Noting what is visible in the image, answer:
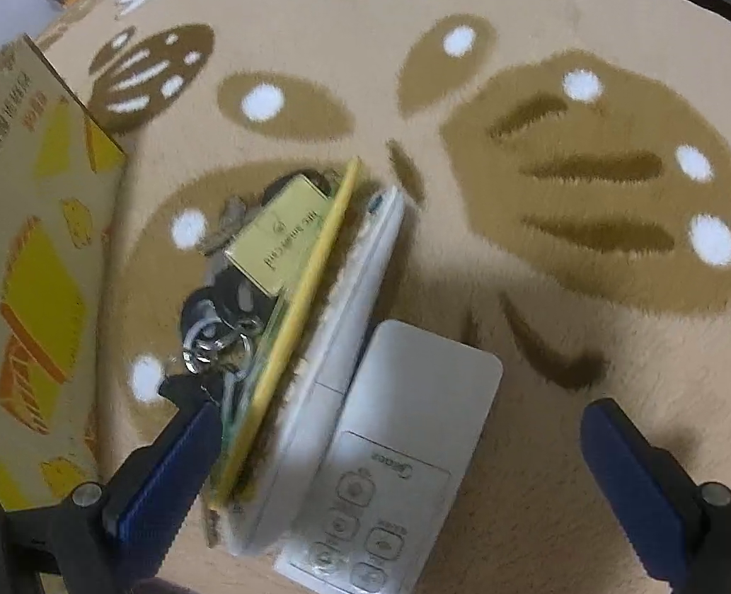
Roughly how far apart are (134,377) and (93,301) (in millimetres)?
46

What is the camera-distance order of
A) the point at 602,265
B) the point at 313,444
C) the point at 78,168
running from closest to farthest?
the point at 313,444, the point at 602,265, the point at 78,168

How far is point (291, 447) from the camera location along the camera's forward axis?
0.421 ft

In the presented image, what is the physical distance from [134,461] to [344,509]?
8.2 cm

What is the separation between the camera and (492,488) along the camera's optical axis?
0.141m

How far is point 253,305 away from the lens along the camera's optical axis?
18.1cm

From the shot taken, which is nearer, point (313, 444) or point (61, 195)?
point (313, 444)

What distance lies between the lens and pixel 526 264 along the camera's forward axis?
0.550 feet

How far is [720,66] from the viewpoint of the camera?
0.624 ft

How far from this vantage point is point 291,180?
0.197 meters

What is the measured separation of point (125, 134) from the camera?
0.774 feet

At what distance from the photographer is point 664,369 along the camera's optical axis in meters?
0.139

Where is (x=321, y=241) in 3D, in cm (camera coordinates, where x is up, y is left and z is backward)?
(1.7, 1.4, -13.8)

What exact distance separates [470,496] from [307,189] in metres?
0.141

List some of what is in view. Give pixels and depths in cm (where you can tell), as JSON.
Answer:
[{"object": "white remote", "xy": [396, 457], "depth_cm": 14.1}, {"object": "ring", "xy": [212, 330]}, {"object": "flowered beige carpet", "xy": [615, 160], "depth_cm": 17.4}, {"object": "gold box", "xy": [283, 239], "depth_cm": 18.4}]

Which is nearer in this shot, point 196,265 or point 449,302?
point 449,302

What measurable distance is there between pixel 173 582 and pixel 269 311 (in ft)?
0.427

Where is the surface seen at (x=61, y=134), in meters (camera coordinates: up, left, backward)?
(0.077, 0.154, -0.168)
